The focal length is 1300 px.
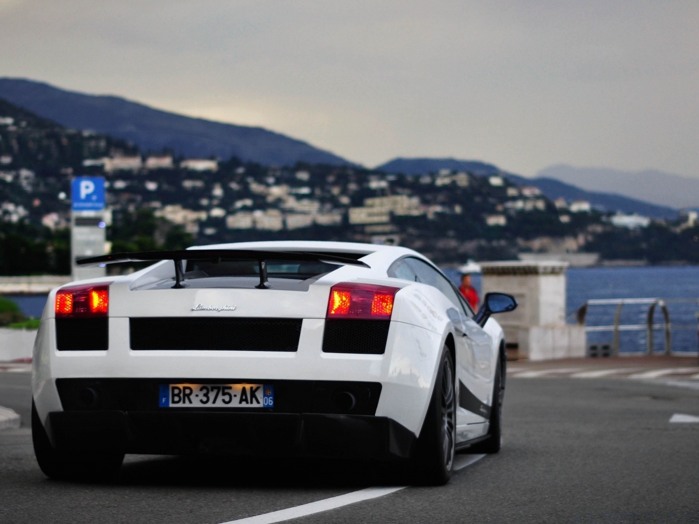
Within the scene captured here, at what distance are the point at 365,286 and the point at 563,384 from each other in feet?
46.5

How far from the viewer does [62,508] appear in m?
5.53

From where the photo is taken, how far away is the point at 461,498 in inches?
240

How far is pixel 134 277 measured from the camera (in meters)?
6.54

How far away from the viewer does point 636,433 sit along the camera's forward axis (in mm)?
10371

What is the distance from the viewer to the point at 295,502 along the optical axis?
5.79m

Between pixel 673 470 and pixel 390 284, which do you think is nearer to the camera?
pixel 390 284

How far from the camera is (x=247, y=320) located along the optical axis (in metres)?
5.98

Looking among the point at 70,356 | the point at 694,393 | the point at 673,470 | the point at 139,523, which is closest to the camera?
the point at 139,523

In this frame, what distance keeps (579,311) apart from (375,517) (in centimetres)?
2430

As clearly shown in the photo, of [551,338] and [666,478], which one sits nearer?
[666,478]

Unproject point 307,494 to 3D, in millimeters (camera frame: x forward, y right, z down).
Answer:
(6099, -196, 1095)

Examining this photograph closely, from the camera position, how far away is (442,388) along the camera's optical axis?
653 centimetres

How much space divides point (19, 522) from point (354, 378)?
1.64m

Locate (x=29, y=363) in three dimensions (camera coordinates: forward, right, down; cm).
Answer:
(4095, -1016, 321)

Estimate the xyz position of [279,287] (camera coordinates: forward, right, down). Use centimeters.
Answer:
(611, -33, 12)

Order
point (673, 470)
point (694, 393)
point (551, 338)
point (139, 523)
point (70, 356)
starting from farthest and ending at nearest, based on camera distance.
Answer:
point (551, 338)
point (694, 393)
point (673, 470)
point (70, 356)
point (139, 523)

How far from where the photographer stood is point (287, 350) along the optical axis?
19.5 feet

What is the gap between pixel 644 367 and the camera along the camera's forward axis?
2514 centimetres

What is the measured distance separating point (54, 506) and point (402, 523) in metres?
1.53

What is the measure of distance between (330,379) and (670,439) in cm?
461

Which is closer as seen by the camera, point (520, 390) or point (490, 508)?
point (490, 508)

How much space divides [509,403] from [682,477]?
319 inches
